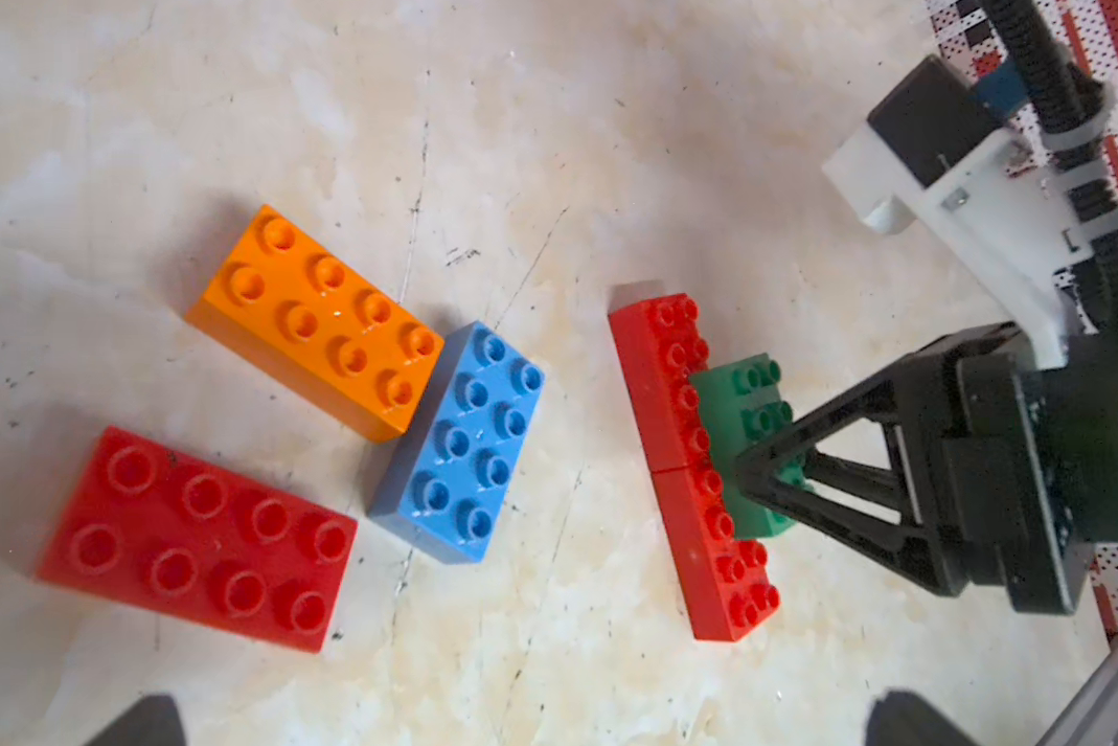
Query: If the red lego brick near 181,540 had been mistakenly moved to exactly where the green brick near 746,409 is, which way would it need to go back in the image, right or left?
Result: left
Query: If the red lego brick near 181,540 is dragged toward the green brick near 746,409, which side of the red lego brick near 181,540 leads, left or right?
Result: right
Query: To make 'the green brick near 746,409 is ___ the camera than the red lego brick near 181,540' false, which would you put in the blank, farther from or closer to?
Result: closer to
